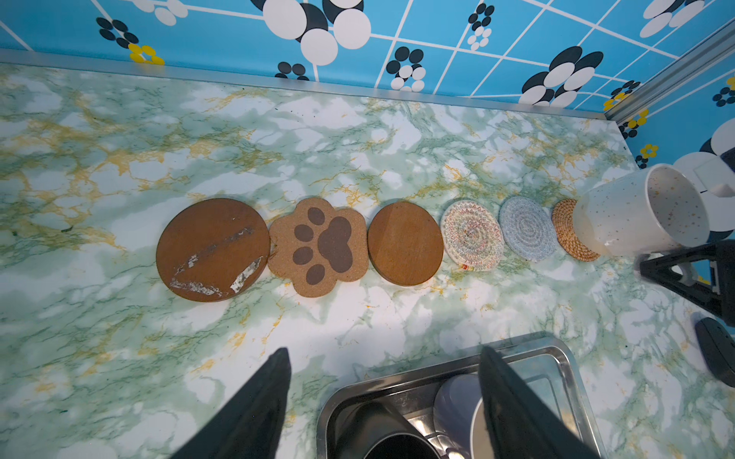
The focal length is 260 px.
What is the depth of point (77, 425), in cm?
22.2
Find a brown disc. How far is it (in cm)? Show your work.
Position in the image: (213, 251)
Endpoints: (213, 199), (213, 301)
Size in the image = 301 - 199 = 102 px
Real size ≈ 11.0 cm
Distance = focal length * real size / size in the image = 260 * 11.0 / 102 = 28.0 cm
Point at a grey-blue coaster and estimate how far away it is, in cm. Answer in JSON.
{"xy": [529, 233], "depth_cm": 42.0}
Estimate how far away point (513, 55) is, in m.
0.470
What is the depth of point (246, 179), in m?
0.334
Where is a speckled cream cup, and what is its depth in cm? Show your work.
Position in the image: (641, 214)
Endpoints: (632, 173), (646, 252)
Size in the image = sqrt((646 - 632)^2 + (252 - 173)^2) = 80 px
Real size ≈ 8.4 cm
Distance = focal length * real size / size in the image = 260 * 8.4 / 80 = 27.3 cm
